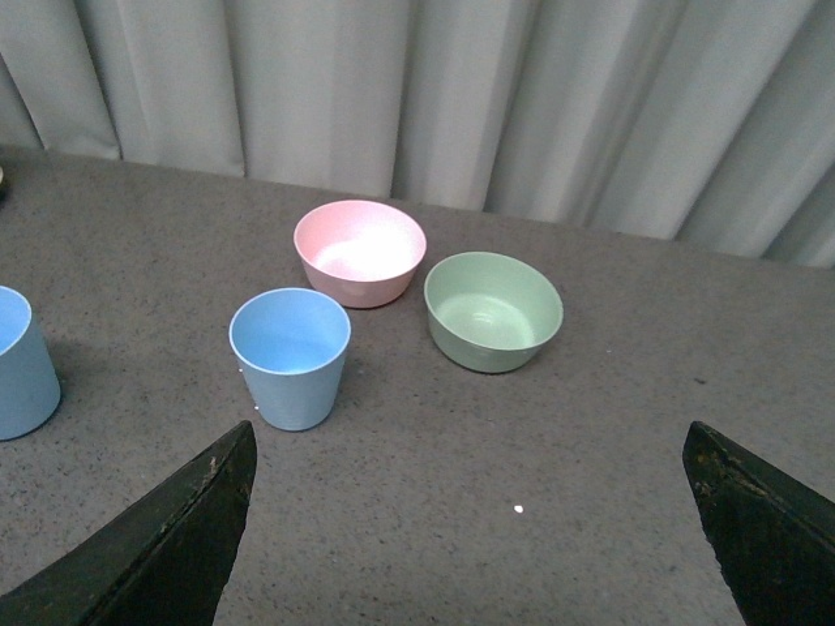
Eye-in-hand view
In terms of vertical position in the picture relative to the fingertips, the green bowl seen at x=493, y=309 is further up.
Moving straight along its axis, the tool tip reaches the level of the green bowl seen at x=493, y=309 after 35.7 cm.
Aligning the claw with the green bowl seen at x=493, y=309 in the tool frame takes 6.2 cm right and 17.0 cm down.
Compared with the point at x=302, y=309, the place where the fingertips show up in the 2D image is lower.
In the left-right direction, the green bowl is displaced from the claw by 6.2 cm right.
